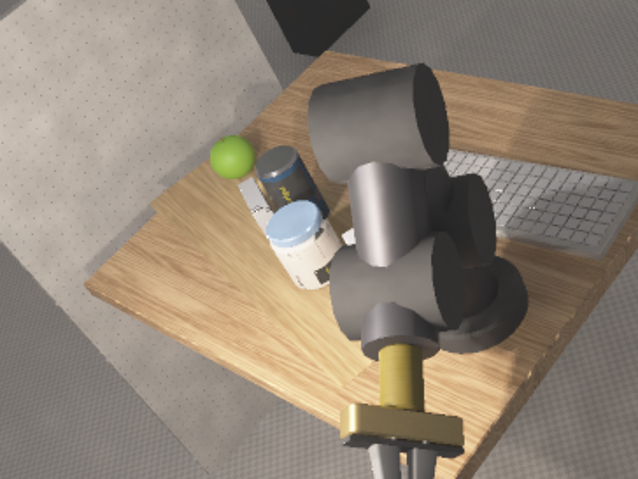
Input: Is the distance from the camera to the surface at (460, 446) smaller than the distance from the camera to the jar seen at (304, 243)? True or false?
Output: true
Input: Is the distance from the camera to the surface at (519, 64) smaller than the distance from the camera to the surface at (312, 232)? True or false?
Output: false
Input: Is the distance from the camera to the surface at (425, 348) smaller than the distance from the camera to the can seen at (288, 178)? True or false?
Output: true
